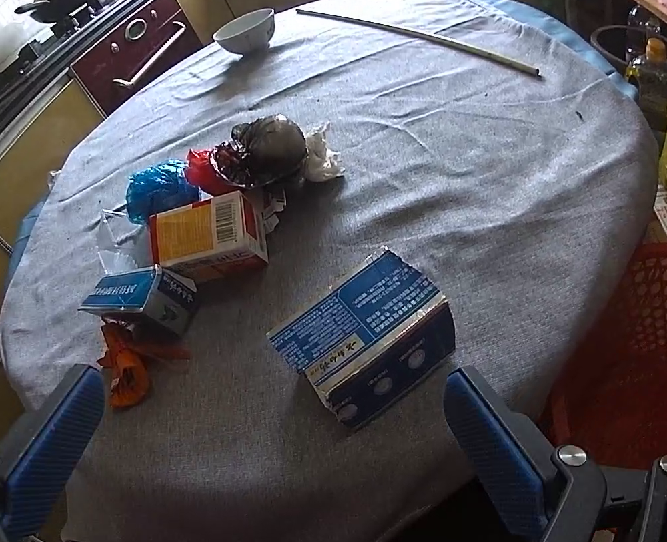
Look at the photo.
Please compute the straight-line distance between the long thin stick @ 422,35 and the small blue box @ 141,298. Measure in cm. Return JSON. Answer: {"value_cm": 48.4}
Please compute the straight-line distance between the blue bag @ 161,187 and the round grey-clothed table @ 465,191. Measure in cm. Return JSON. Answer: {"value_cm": 25.3}
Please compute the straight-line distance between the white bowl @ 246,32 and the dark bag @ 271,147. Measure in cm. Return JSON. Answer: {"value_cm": 41.3}
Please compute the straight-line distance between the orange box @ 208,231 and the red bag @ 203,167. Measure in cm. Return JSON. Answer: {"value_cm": 6.7}
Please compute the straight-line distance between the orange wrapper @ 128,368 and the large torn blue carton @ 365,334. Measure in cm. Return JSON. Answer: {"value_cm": 17.8}
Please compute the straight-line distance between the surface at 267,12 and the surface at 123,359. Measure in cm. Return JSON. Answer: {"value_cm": 63.5}
